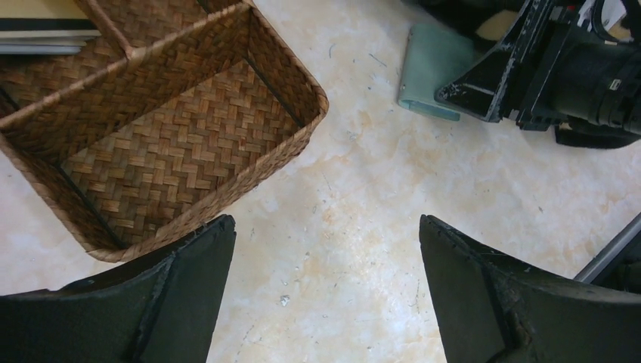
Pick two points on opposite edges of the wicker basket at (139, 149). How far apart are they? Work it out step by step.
Physical span ≈ 18.8 cm
Edge pixels: (47, 203), (296, 60)
Apparent span = √((296 − 47)² + (203 − 60)²) = 287 px
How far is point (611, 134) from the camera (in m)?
0.375
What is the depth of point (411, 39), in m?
0.376
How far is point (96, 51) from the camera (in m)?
0.287
